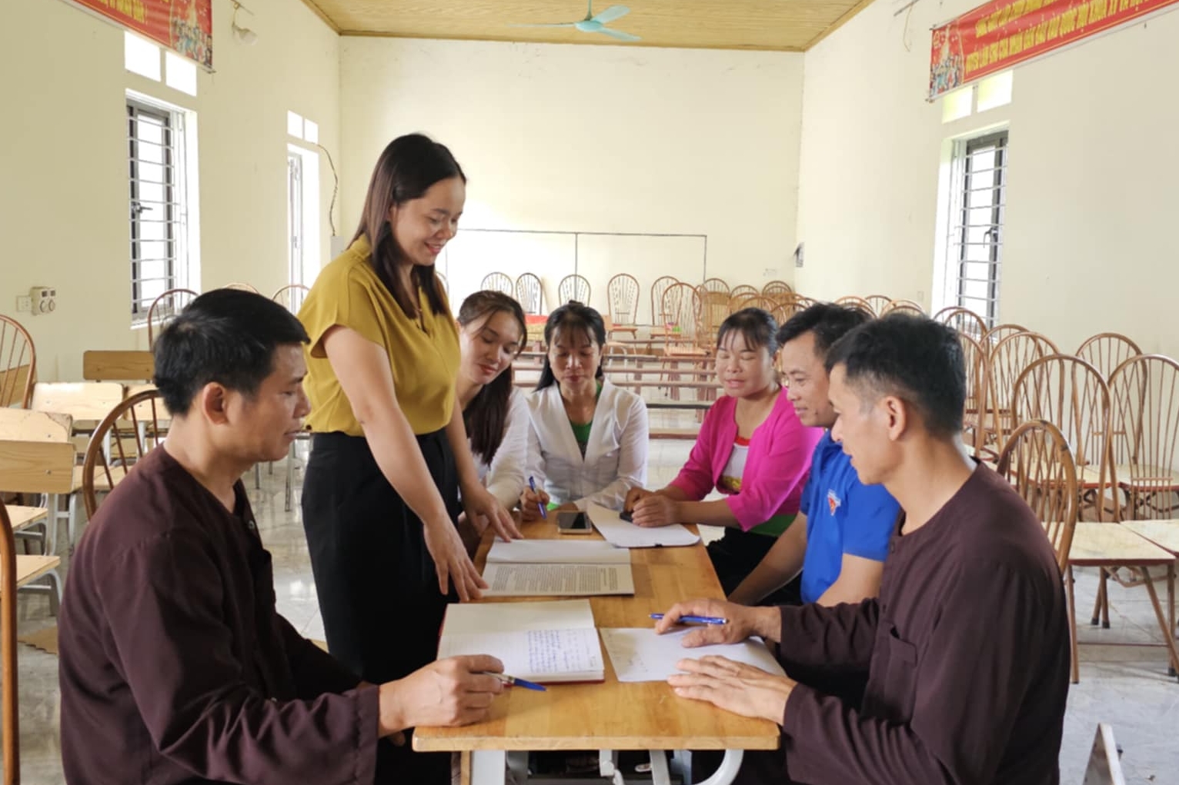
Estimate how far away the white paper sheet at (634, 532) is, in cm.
185.8
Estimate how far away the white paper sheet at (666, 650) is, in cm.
129.1
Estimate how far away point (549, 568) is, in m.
1.636
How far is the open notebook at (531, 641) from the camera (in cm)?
130.4
